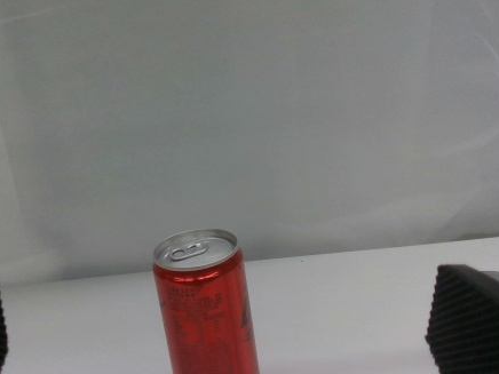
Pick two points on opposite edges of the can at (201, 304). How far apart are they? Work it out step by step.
True size ≈ 5.1 cm
Edge pixels: (161, 311), (247, 298)
Apparent size = √((247 − 161)² + (311 − 298)²) = 87 px
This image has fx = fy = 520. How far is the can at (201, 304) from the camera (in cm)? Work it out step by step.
Depth = focal length × true size ÷ apparent size = 520 × 5.1 ÷ 87 = 30.5 cm
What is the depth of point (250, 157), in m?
0.586
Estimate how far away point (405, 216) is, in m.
0.604
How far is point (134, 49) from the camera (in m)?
0.554
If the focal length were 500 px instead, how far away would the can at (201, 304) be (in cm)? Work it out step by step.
Depth = focal length × true size ÷ apparent size = 500 × 5.1 ÷ 87 = 29.3 cm
